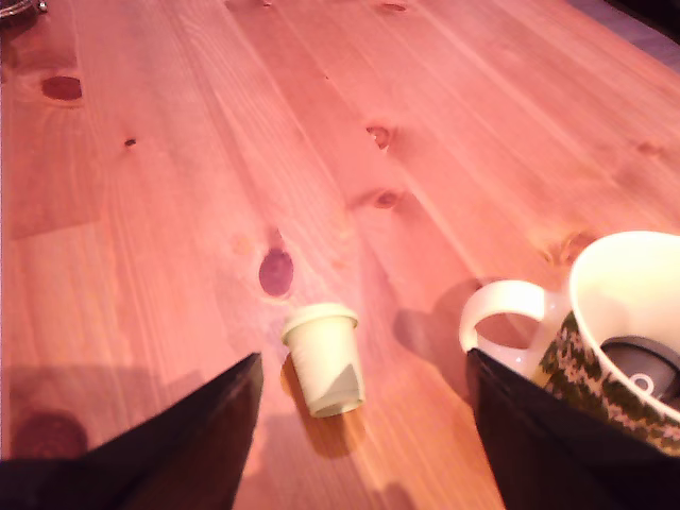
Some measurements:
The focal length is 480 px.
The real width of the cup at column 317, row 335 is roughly 3 centimeters.
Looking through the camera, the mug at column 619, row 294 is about 20 centimeters away.
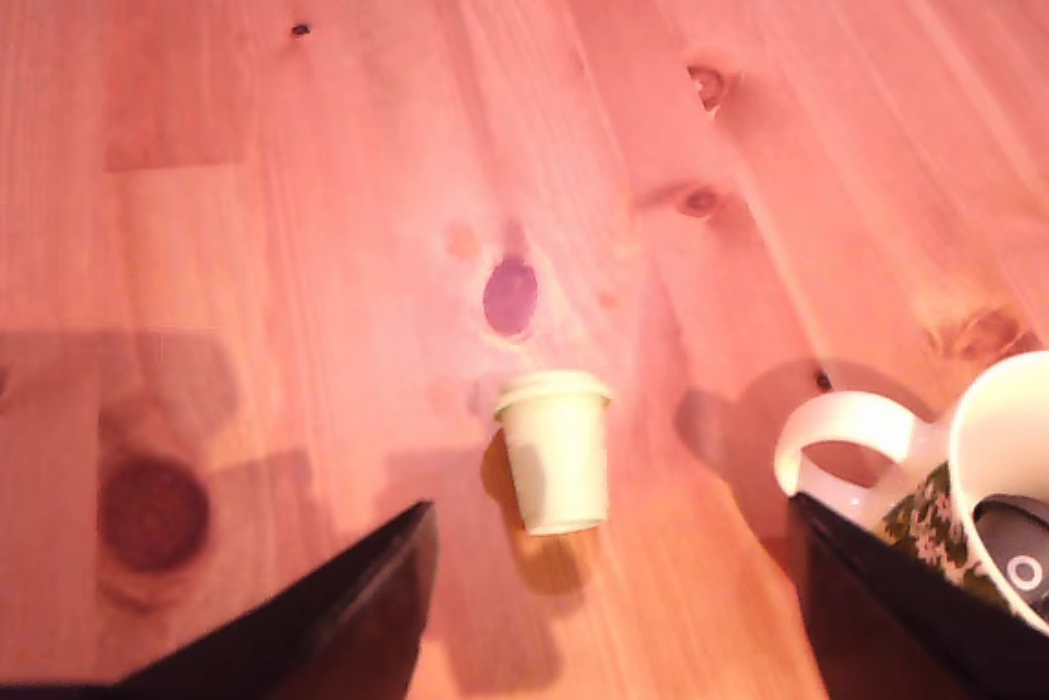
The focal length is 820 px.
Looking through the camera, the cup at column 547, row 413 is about 23 centimeters away.
